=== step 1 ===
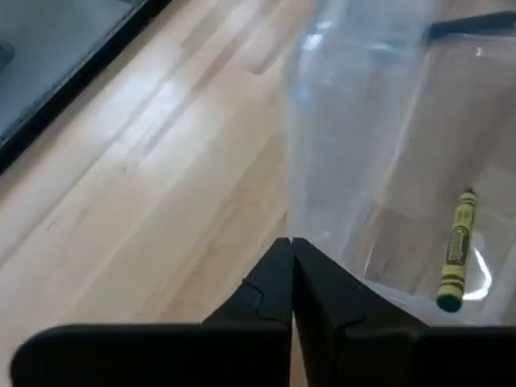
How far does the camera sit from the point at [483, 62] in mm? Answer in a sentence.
I'd estimate 229mm.
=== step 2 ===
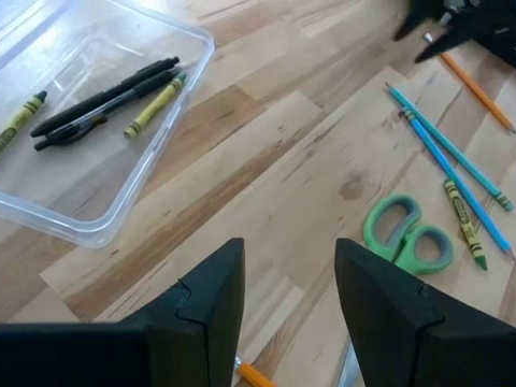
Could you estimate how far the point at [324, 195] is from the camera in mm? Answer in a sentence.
It's 300mm away.
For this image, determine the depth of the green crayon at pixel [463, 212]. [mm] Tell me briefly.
About 324mm.
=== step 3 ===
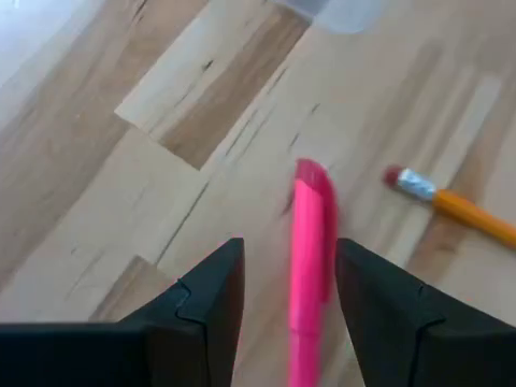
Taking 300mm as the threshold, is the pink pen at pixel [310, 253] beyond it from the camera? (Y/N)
N
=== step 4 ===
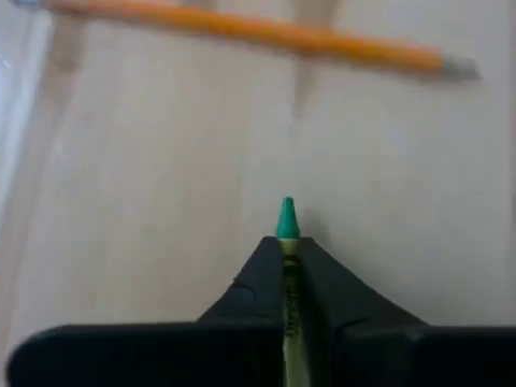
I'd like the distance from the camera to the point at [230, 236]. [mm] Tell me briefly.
116mm.
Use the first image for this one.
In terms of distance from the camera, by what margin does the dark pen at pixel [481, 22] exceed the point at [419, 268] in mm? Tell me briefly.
Just about 67mm.
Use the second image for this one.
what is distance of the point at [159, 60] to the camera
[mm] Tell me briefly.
Approximately 316mm.
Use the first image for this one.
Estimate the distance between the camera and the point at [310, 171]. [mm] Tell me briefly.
Around 231mm.
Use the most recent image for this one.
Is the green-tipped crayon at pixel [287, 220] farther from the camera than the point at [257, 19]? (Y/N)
N
